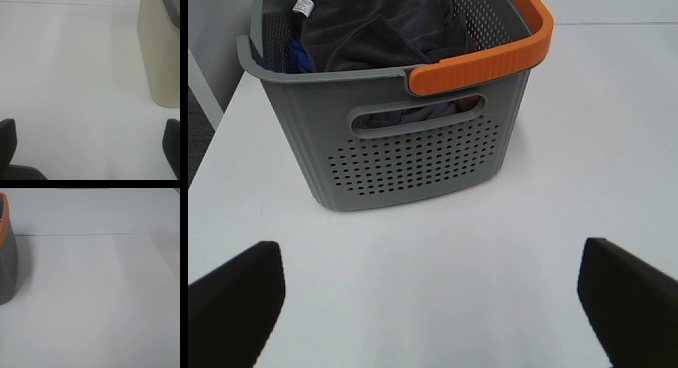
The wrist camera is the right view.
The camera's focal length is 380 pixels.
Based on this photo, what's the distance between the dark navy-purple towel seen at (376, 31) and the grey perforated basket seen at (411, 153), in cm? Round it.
about 20 cm
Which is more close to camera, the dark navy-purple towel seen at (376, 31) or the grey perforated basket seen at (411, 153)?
the grey perforated basket
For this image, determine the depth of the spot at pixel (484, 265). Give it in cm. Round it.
about 38 cm
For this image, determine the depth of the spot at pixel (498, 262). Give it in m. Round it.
about 0.39 m
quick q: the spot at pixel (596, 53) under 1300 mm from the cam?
yes
